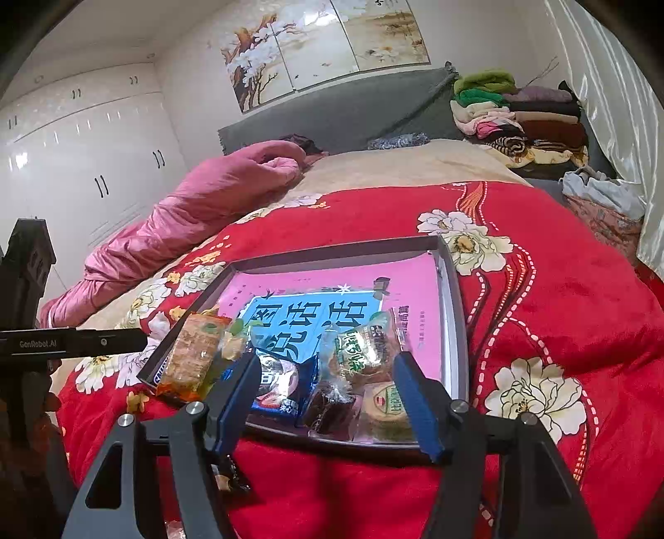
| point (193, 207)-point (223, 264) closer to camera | Point (223, 264) |
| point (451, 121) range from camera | 1.406 m |
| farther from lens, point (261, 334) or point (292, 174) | Point (292, 174) |
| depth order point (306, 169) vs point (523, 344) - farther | Point (306, 169) |
